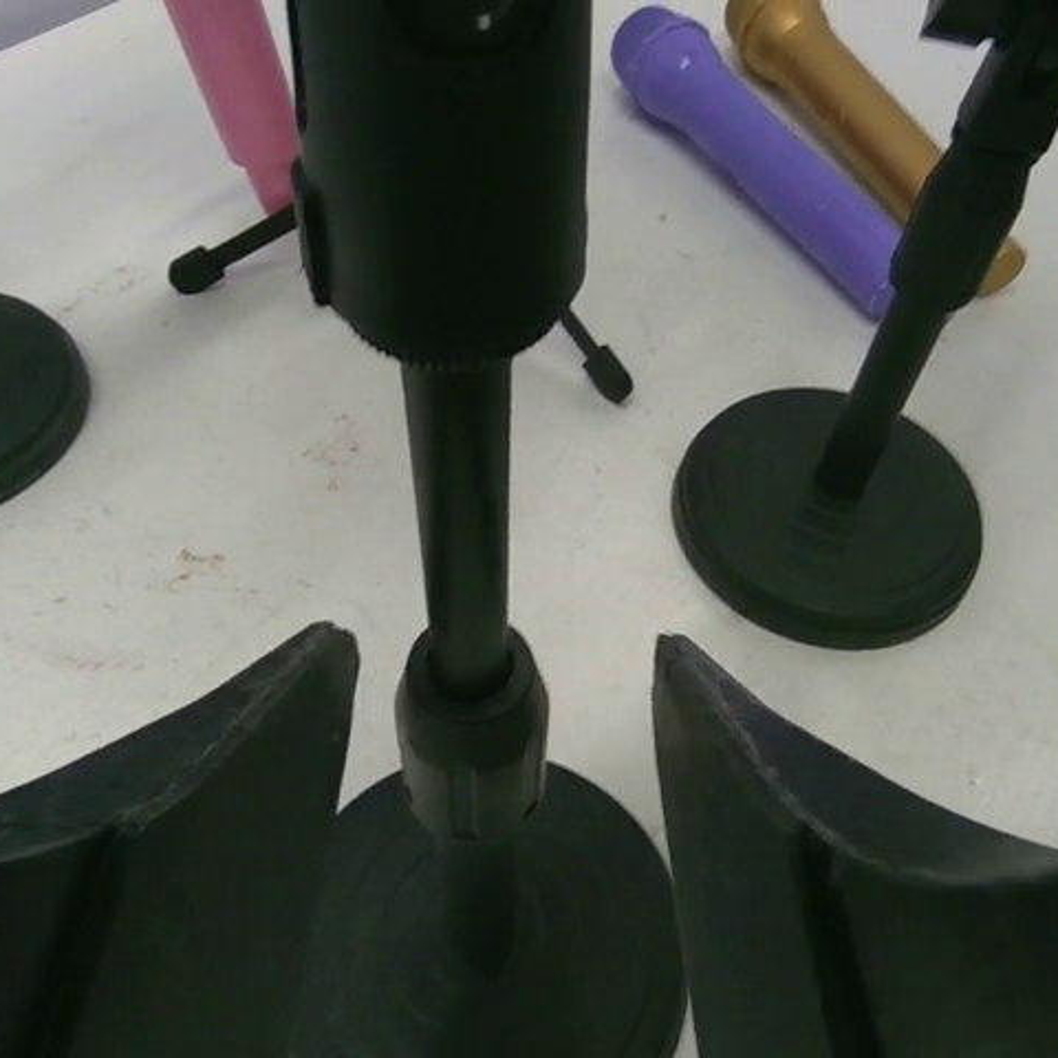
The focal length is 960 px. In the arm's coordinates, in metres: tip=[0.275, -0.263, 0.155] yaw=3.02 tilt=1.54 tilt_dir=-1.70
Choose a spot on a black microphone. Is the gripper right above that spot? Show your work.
Black microphone: at (439, 155)
Spot straight below the gripper: (492, 920)
Gap right in the picture: about -0.005 m
Gap up in the picture: about -0.017 m, after correcting for the viewing angle (in raw pixels, the point is above the landing spot)
Picture right, in the arm's axes = (cos(yaw), sin(yaw)) = (cos(3.02), sin(3.02)) = (-0.993, 0.121)
Picture up, in the arm's axes = (-sin(yaw), cos(yaw)) = (-0.121, -0.993)
Move = gap right * picture right + gap up * picture up = -0.005 * (-0.993, 0.121) + (-0.017) * (-0.121, -0.993) = (0.007, 0.016) m
New position = tip + move = (0.275, -0.263) + (0.007, 0.016) = (0.282, -0.247) m
Length of the move = sqrt(0.007^2 + 0.016^2) = 0.017 m
Lined up (within 0.02 m)? 0.017 < 0.02, so yes
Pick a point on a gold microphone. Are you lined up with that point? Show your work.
Gold microphone: at (867, 133)
Spot straight below the gripper: (492, 920)
Gap right in the picture: about 0.169 m
Gap up in the picture: about 0.359 m
Picture right, in the arm's axes = (cos(yaw), sin(yaw)) = (cos(3.02), sin(3.02)) = (-0.993, 0.121)
Picture up, in the arm's axes = (-sin(yaw), cos(yaw)) = (-0.121, -0.993)
Move = gap right * picture right + gap up * picture up = 0.169 * (-0.993, 0.121) + 0.359 * (-0.121, -0.993) = (-0.211, -0.336) m
New position = tip + move = (0.275, -0.263) + (-0.211, -0.336) = (0.064, -0.599) m
Length of the move = sqrt((-0.211)^2 + (-0.336)^2) = 0.397 m
Lined up (within 0.02 m)? 0.397 >= 0.02, so no
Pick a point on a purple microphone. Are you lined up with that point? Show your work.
Purple microphone: at (759, 155)
Spot straight below the gripper: (492, 920)
Gap right in the picture: about 0.113 m
Gap up in the picture: about 0.335 m
Picture right, in the arm's axes = (cos(yaw), sin(yaw)) = (cos(3.02), sin(3.02)) = (-0.993, 0.121)
Picture up, in the arm's axes = (-sin(yaw), cos(yaw)) = (-0.121, -0.993)
Move = gap right * picture right + gap up * picture up = 0.113 * (-0.993, 0.121) + 0.335 * (-0.121, -0.993) = (-0.153, -0.319) m
New position = tip + move = (0.275, -0.263) + (-0.153, -0.319) = (0.122, -0.582) m
Length of the move = sqrt((-0.153)^2 + (-0.319)^2) = 0.354 m
Lined up (within 0.02 m)? 0.354 >= 0.02, so no
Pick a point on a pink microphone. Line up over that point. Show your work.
Pink microphone: at (243, 100)
Spot straight below the gripper: (492, 920)
Gap right in the picture: about -0.102 m
Gap up in the picture: about 0.269 m
Picture right, in the arm's axes = (cos(yaw), sin(yaw)) = (cos(3.02), sin(3.02)) = (-0.993, 0.121)
Picture up, in the arm's axes = (-sin(yaw), cos(yaw)) = (-0.121, -0.993)
Move = gap right * picture right + gap up * picture up = -0.102 * (-0.993, 0.121) + 0.269 * (-0.121, -0.993) = (0.069, -0.279) m
New position = tip + move = (0.275, -0.263) + (0.069, -0.279) = (0.344, -0.542) m
Length of the move = sqrt(0.069^2 + (-0.279)^2) = 0.287 m
Already lined up (within 0.02 m)? 0.287 >= 0.02, so no
